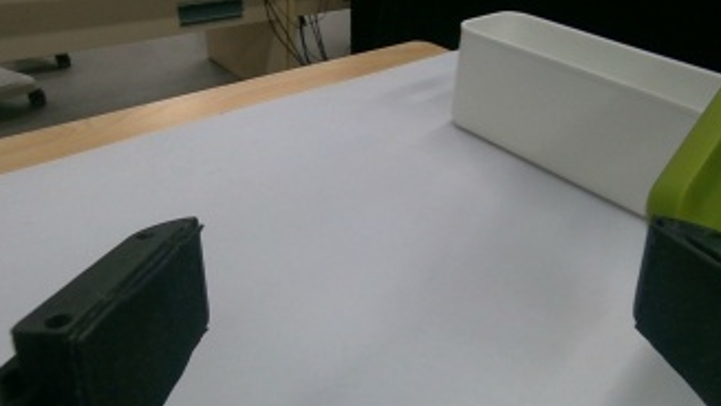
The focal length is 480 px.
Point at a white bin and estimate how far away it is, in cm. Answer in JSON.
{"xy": [583, 102], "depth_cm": 36.2}
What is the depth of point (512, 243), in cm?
33.2
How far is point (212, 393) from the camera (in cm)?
22.4
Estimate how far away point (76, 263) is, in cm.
28.0
